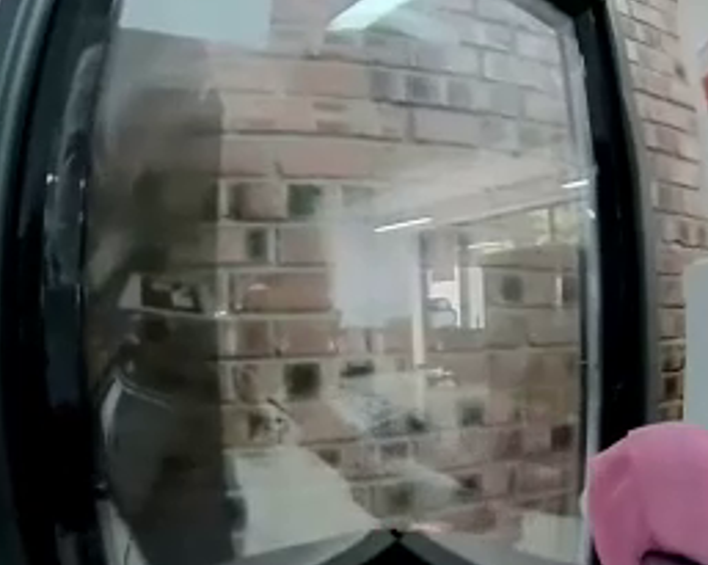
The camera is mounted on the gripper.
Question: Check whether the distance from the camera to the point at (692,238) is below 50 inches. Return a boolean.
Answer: True

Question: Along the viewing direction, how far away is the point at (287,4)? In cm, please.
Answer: 19.1 centimeters.

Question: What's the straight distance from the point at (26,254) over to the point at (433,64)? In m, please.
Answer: 0.220 meters.

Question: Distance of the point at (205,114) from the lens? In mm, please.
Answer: 170 millimeters.

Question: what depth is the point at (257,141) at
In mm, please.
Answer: 181 millimeters.

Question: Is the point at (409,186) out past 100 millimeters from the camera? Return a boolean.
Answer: True

